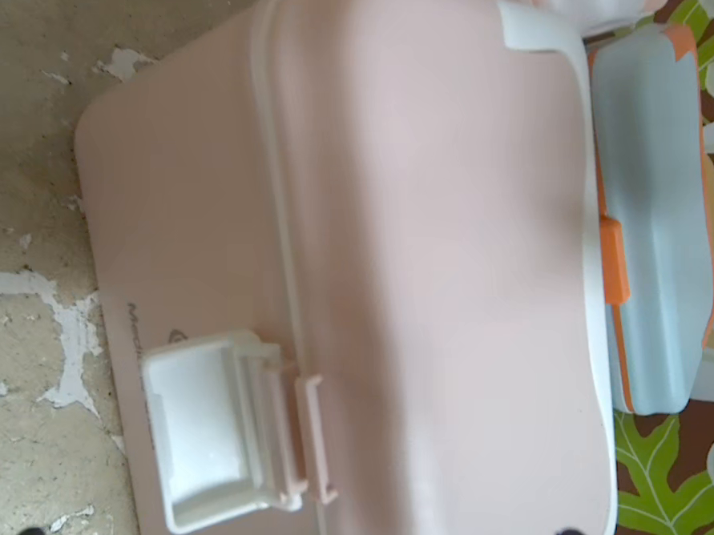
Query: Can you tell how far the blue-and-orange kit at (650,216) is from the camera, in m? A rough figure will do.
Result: 0.32 m from the camera.
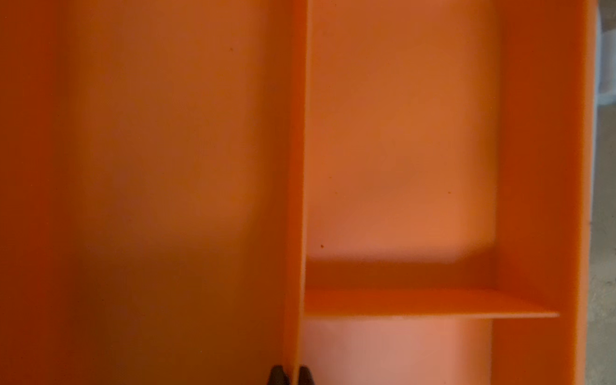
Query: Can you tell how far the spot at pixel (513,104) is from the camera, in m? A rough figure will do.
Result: 0.11 m from the camera.
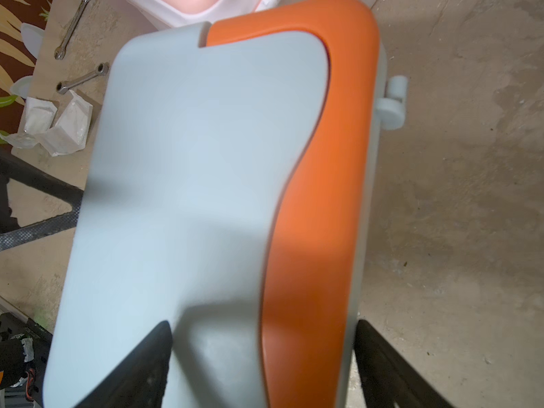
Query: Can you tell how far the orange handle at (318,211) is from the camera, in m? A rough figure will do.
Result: 0.08 m from the camera.
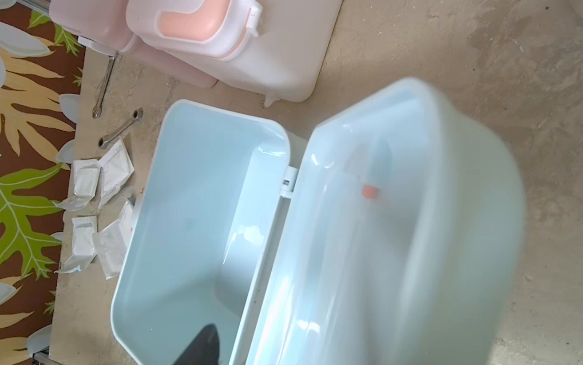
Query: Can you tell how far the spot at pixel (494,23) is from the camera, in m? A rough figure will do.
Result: 0.26 m from the camera.
